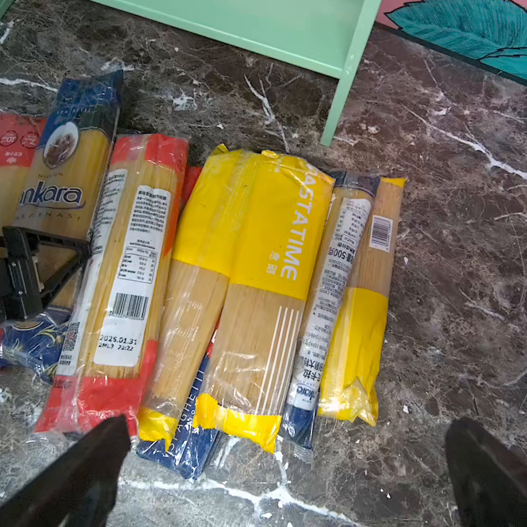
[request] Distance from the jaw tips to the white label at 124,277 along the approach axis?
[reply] That'd be 0.193 metres.
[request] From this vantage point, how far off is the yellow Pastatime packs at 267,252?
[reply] Maybe 0.320 metres.
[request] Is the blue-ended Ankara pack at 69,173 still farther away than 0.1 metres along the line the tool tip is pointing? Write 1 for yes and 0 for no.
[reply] 1
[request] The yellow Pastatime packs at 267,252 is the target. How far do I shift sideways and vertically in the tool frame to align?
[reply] It's 0.015 metres to the left and 0.058 metres down.
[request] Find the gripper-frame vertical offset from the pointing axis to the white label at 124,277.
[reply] The up/down offset of the white label at 124,277 from the tool axis, in the gripper frame, is 0.066 metres down.
